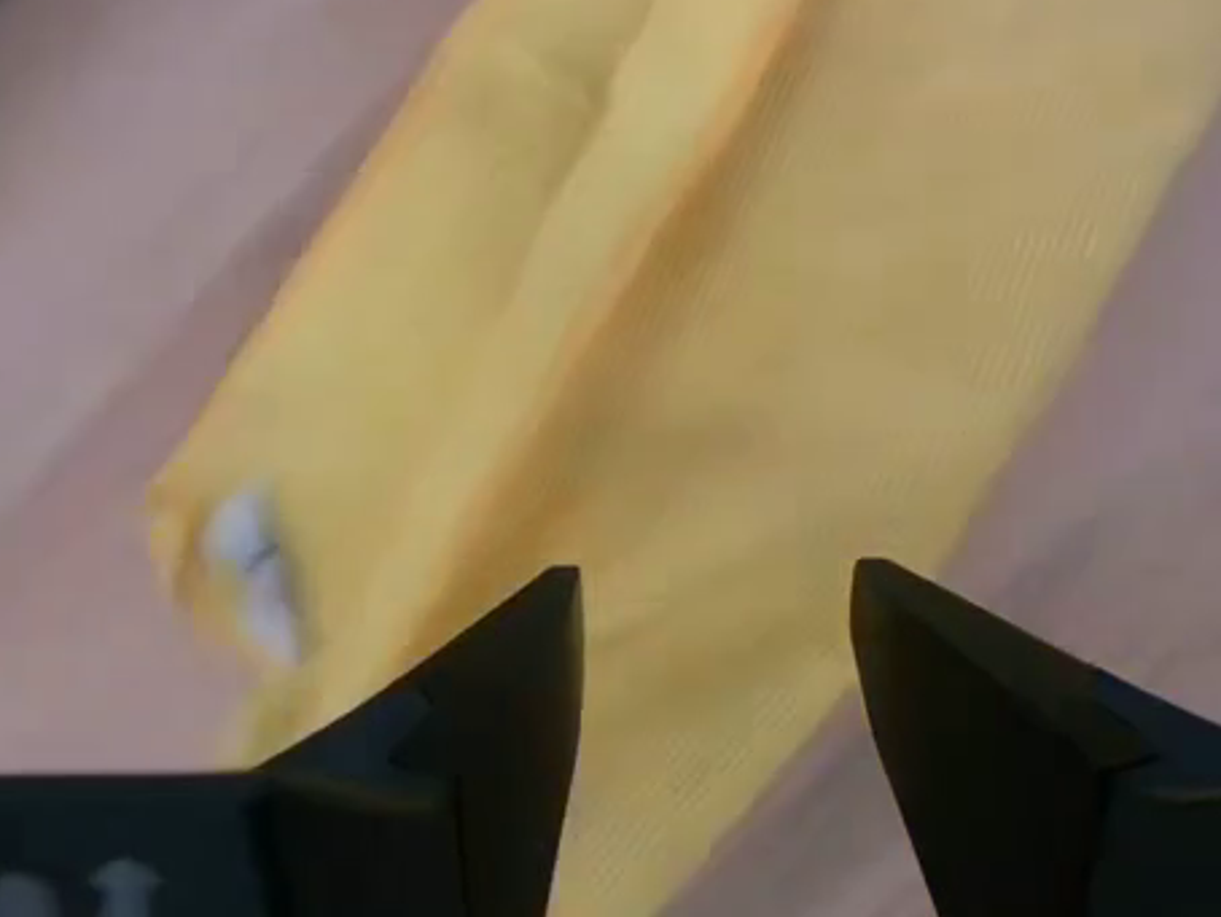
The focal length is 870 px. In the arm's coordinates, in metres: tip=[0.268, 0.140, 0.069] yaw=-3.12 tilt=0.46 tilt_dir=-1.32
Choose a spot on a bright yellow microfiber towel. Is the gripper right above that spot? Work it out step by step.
Bright yellow microfiber towel: pixel (662, 345)
Going straight down, the gripper lands at: (722, 575)
Gap right in the image ~ -0.012 m
Gap up in the image ~ 0.049 m
Image right, in the arm's axes = (cos(yaw), sin(yaw)) = (cos(-3.12), sin(-3.12)) = (-1.000, -0.022)
Image up, in the arm's axes = (-sin(yaw), cos(yaw)) = (0.022, -1.000)
Move = gap right * image right + gap up * image up = -0.012 * (-1.000, -0.022) + 0.049 * (0.022, -1.000) = (0.013, -0.049) m
Target = tip + move = (0.268, 0.140) + (0.013, -0.049) = (0.281, 0.091) m
Length of the move = sqrt(0.013**2 + (-0.049)**2) = 0.051 m
Lined up (within 0.02 m)? 0.051 >= 0.02, so no
